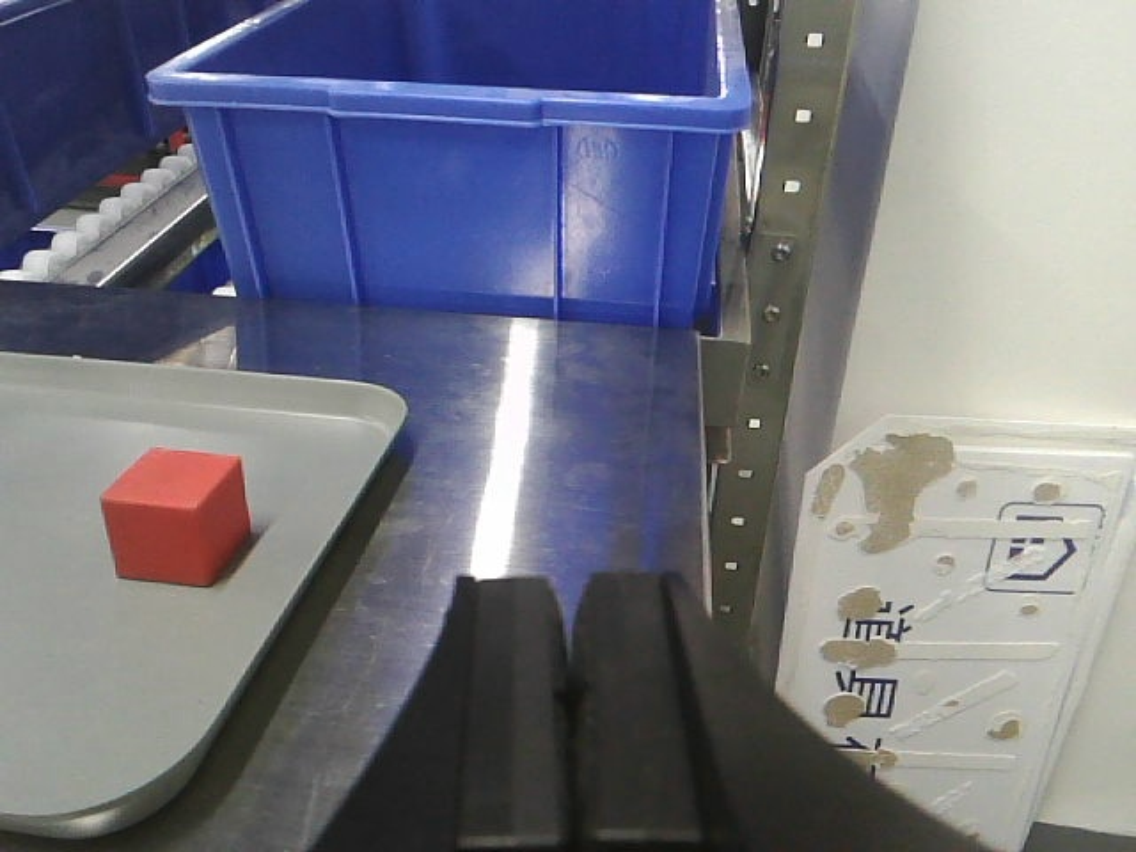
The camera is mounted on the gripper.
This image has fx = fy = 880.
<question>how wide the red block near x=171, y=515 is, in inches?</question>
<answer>roughly 2.0 inches</answer>
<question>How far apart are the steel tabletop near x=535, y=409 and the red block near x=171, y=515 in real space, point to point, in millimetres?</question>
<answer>roughly 182 millimetres</answer>
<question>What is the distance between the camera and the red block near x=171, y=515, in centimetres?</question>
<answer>roughly 28.9 centimetres</answer>
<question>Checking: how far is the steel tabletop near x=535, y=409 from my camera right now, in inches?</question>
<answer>roughly 16.8 inches</answer>
